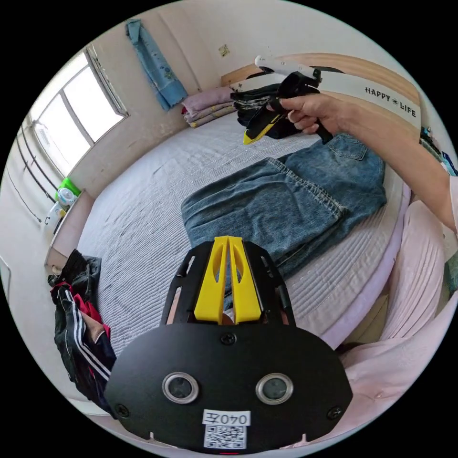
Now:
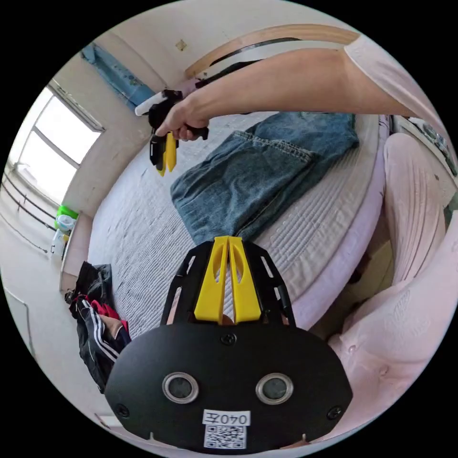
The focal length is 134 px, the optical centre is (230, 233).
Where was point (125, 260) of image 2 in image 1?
[117, 262]
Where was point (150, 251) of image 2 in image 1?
[148, 265]
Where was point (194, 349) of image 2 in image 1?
on the gripper
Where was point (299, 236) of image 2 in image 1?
[313, 295]
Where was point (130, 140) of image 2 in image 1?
[150, 132]
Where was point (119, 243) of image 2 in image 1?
[115, 240]
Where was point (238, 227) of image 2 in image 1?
hidden
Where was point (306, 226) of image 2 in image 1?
[321, 287]
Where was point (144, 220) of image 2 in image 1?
[147, 226]
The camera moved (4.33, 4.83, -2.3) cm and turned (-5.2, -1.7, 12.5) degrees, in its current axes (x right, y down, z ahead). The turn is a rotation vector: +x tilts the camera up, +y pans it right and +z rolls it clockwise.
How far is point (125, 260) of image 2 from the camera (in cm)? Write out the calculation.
In image 1: (117, 262)
Lens distortion: too large to triangulate
Depth ≈ 42.5 cm
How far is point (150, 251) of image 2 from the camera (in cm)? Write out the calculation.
In image 1: (148, 265)
Lens distortion: too large to triangulate
Depth ≈ 35.8 cm
